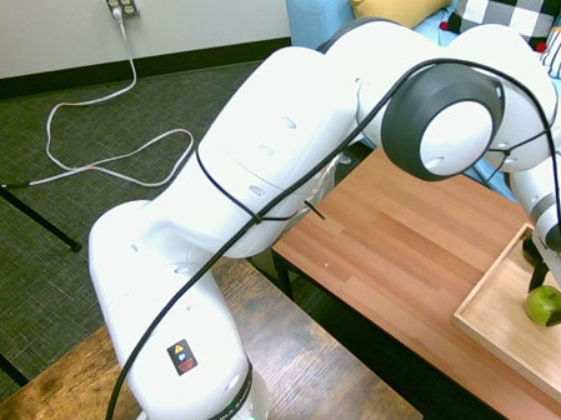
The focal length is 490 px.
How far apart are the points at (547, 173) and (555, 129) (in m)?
0.228
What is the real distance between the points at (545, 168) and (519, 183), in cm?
4.4
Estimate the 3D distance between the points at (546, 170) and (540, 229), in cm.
9.0
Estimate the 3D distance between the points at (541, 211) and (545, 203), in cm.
1.4
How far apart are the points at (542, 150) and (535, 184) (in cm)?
21.6
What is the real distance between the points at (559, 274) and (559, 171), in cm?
22.4
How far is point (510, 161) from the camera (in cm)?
54.9
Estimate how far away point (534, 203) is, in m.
0.729
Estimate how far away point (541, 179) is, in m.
0.734
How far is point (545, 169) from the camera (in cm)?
74.2
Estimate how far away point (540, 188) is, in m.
0.728
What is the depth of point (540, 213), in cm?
71.6
